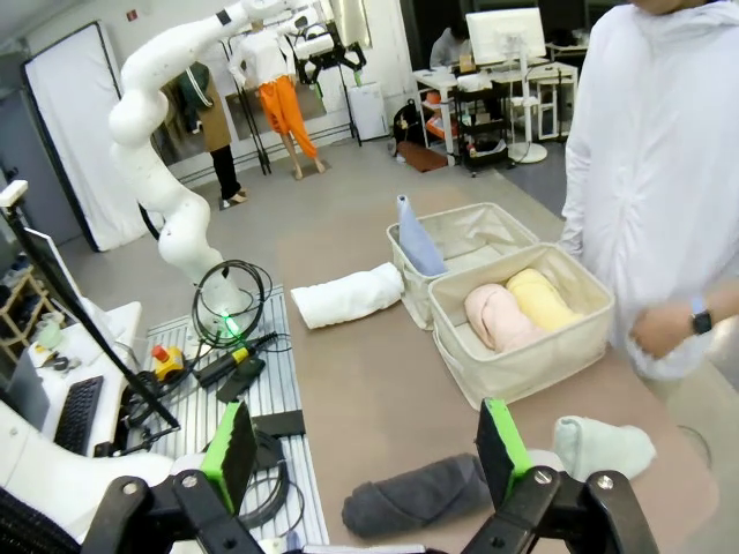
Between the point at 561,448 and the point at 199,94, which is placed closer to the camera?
the point at 561,448

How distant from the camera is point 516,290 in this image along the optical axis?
780 mm

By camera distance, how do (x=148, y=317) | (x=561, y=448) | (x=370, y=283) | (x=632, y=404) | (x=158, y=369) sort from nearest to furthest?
(x=561, y=448), (x=632, y=404), (x=370, y=283), (x=158, y=369), (x=148, y=317)

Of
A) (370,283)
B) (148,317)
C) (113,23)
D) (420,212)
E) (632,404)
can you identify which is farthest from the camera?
(113,23)

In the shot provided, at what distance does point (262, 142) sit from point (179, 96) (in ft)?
3.428

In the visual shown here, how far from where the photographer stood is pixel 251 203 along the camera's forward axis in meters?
3.635

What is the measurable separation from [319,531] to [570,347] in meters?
0.563

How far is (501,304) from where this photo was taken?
2.421 feet

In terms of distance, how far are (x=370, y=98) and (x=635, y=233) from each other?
386.9cm

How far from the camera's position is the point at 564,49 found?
3844mm

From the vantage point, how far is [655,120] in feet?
1.610

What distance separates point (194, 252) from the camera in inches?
37.95

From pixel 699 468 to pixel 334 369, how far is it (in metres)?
0.703

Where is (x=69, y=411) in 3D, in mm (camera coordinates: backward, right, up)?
(-925, -842, -349)

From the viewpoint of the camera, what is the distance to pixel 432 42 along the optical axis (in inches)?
144.81

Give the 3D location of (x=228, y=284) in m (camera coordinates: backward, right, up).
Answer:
(-1.119, -0.393, 0.008)

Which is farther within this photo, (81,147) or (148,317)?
(81,147)

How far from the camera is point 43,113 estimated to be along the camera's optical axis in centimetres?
281.8

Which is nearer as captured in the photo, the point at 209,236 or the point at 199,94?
the point at 199,94

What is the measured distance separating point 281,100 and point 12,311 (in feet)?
9.461

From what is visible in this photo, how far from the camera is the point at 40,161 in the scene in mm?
3213

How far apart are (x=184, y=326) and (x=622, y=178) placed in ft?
4.092

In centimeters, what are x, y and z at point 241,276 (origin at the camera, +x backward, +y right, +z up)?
(-276.6, -87.1, 7.4)
